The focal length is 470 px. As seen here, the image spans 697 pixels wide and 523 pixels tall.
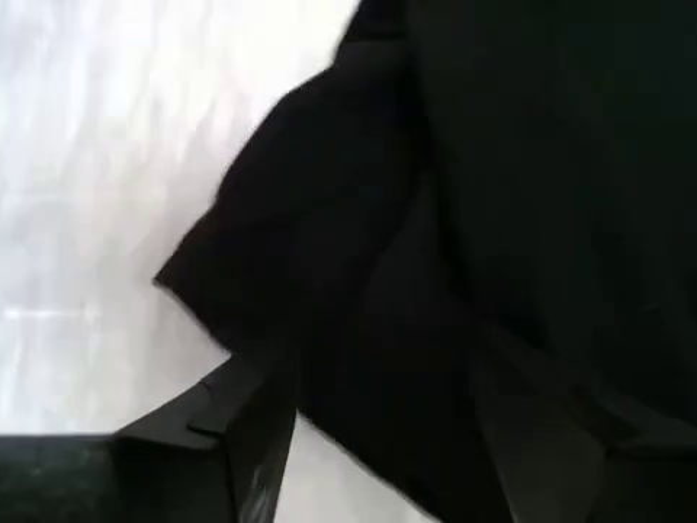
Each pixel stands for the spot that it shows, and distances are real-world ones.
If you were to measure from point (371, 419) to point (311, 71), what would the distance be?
0.100m

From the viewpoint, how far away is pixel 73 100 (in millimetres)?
128

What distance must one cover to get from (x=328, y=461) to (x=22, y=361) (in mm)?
89

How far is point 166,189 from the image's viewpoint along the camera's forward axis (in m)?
0.130

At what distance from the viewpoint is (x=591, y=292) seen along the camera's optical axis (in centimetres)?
13.3

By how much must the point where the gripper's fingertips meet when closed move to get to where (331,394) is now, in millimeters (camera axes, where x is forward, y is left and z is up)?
(21, 12, -18)

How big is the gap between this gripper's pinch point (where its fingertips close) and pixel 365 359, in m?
0.023

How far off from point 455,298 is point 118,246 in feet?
0.311

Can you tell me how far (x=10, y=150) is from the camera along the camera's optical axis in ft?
0.414

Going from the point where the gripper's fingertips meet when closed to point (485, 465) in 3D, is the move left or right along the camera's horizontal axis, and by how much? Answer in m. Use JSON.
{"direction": "right", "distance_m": 0.030}

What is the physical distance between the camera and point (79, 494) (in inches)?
1.43

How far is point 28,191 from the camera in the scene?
126 millimetres

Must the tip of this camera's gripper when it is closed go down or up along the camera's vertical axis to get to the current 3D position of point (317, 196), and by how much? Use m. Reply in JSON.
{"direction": "up", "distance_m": 0.037}

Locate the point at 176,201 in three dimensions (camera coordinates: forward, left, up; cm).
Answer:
(13.0, 4.8, 1.7)

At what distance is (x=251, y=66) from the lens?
13.3 cm

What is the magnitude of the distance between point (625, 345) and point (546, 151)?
0.058 metres

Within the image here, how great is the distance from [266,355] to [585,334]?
92mm

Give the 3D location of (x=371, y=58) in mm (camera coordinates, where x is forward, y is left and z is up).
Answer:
(134, -6, 58)

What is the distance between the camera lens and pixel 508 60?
0.135 metres

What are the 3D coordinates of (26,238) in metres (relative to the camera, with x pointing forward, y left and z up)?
(0.126, 0.088, 0.006)

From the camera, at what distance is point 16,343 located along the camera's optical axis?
0.125 metres
